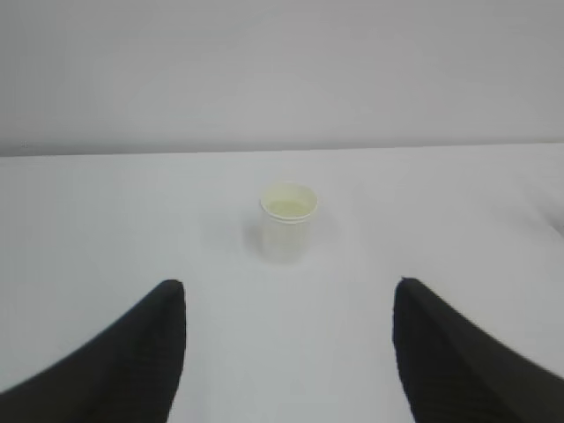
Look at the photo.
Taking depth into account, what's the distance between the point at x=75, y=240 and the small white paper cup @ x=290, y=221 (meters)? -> The point at x=75, y=240 and the small white paper cup @ x=290, y=221 are 0.268 m apart.
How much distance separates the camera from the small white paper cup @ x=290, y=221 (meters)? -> The small white paper cup @ x=290, y=221 lies at roughly 0.489 m from the camera.
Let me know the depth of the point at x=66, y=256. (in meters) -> The camera is separated from the point at x=66, y=256 by 0.513 m.
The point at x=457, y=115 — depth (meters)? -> The depth of the point at x=457, y=115 is 0.794 m.
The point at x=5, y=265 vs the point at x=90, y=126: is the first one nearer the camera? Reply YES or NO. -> YES
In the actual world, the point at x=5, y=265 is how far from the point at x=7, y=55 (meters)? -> The segment joining the point at x=5, y=265 and the point at x=7, y=55 has a length of 0.321 m.
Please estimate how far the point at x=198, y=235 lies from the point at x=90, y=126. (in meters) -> The direct distance between the point at x=198, y=235 and the point at x=90, y=126 works out to 0.308 m.
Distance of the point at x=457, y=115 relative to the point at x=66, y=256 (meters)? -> Between the point at x=66, y=256 and the point at x=457, y=115, the distance is 0.675 m.
